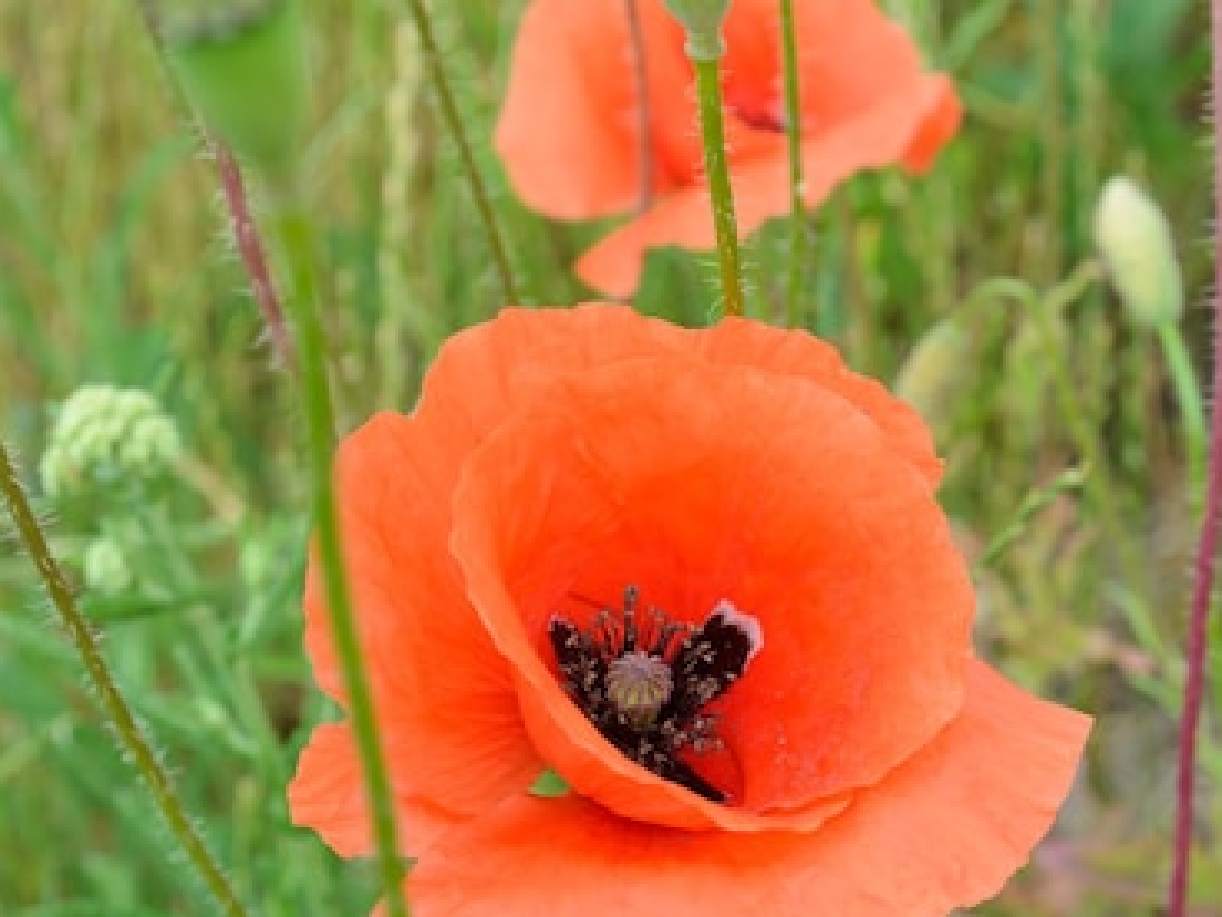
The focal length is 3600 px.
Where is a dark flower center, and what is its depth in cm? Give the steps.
Pixel: (655, 679)
Edge pixels: (546, 629), (715, 715)
Size in pixels = √((715 - 546)² + (715 - 629)²) = 190 px
Actual size ≈ 1.9 cm
Depth = focal length · actual size / size in pixels = 3600 · 1.9 / 190 = 36.0 cm
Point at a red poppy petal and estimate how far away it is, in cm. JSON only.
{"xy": [722, 902], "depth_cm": 32.2}
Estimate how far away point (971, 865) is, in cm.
32.4
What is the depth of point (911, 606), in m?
0.343
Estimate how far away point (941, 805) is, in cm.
33.2
